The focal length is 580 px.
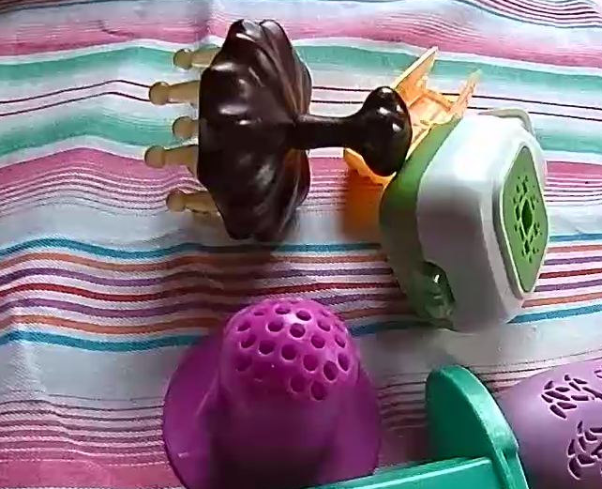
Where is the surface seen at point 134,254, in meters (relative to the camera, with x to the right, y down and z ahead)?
(-0.049, 0.002, 0.167)

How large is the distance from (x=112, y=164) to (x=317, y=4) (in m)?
0.138

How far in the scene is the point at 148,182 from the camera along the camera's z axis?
18.4 cm

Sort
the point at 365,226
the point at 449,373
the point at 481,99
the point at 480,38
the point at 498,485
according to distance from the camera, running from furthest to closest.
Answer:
the point at 480,38
the point at 481,99
the point at 365,226
the point at 449,373
the point at 498,485

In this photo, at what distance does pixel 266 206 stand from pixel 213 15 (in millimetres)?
132

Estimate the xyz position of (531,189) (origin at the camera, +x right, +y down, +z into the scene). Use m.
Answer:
(0.066, -0.017, 0.157)

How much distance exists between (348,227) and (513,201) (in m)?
0.059

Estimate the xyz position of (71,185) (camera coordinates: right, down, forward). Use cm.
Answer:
(-7.5, -2.1, 17.9)

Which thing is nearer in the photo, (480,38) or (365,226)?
(365,226)

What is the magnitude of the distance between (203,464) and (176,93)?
0.317 feet

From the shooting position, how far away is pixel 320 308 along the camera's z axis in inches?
4.77

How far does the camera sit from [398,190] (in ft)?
0.481

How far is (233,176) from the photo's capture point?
14.7 cm

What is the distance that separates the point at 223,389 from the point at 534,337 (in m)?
0.104

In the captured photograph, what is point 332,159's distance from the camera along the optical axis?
203mm

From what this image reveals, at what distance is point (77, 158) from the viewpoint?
0.187 m

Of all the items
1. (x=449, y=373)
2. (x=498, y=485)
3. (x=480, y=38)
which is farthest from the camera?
(x=480, y=38)

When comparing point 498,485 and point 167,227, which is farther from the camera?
point 167,227

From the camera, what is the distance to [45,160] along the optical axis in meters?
0.185

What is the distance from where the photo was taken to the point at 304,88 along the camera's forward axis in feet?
0.561

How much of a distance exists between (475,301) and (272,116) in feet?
0.233

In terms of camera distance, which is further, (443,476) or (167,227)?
(167,227)

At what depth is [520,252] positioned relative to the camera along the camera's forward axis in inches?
5.80
